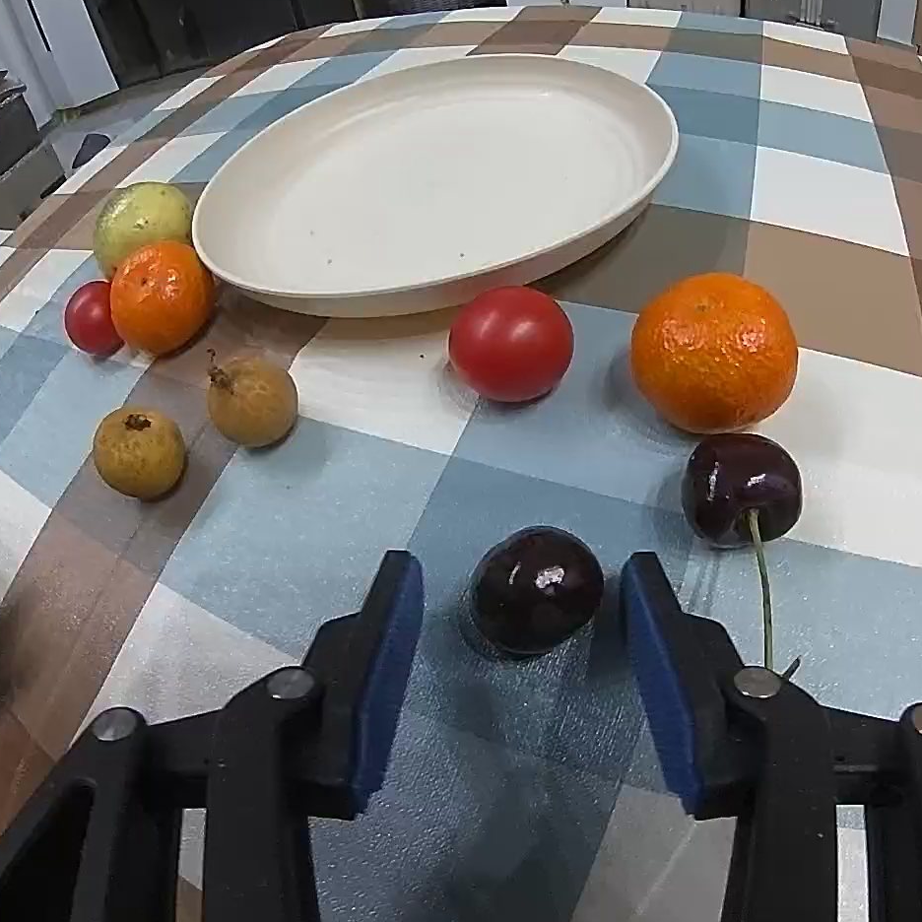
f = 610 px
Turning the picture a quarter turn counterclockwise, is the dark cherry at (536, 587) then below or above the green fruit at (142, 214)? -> Above
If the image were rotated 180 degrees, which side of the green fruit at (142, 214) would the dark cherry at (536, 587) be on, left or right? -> Left
